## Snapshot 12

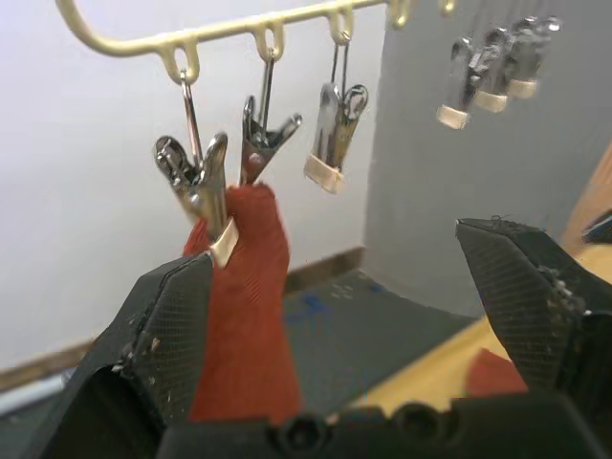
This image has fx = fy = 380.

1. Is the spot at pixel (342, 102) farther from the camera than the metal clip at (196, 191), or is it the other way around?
The spot at pixel (342, 102).
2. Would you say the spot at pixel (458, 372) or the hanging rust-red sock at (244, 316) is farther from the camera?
The spot at pixel (458, 372).
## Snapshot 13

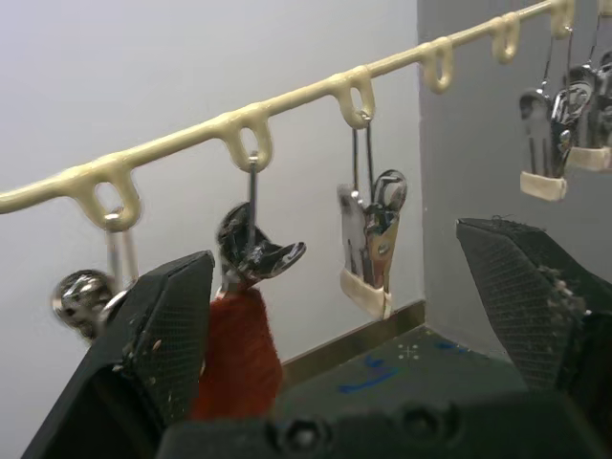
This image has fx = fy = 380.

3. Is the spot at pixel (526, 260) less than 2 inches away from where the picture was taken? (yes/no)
No.
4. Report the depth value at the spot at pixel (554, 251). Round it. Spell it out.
Three inches.
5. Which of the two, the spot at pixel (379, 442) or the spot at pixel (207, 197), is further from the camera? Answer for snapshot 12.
The spot at pixel (207, 197).
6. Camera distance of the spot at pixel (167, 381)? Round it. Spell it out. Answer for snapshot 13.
Three inches.
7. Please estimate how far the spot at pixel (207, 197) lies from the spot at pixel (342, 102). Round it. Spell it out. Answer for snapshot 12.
Three inches.
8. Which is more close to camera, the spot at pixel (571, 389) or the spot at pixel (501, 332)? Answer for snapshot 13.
The spot at pixel (571, 389).
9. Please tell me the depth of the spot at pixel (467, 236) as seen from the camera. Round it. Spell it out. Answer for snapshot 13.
Four inches.
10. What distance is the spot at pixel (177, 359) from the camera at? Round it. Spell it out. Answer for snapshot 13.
Three inches.
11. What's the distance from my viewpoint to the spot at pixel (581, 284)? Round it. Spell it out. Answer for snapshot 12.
Three inches.
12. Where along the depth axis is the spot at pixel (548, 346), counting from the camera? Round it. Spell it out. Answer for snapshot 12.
Three inches.
